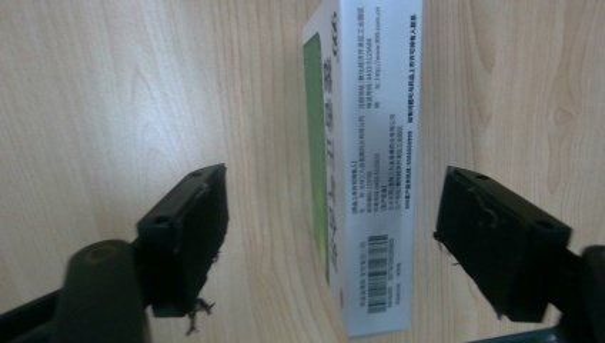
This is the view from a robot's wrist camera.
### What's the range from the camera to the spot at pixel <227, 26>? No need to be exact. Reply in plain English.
The distance from the camera to the spot at pixel <227, 26> is 18 centimetres.

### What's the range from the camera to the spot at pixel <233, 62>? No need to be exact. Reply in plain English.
The distance from the camera to the spot at pixel <233, 62> is 19 centimetres.

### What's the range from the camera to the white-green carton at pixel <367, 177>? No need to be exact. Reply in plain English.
The distance from the camera to the white-green carton at pixel <367, 177> is 12 centimetres.

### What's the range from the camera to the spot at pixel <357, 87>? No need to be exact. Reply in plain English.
The distance from the camera to the spot at pixel <357, 87> is 11 centimetres.

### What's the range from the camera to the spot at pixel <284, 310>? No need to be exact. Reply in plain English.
The distance from the camera to the spot at pixel <284, 310> is 24 centimetres.

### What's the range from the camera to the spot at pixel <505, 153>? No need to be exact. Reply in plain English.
The distance from the camera to the spot at pixel <505, 153> is 22 centimetres.

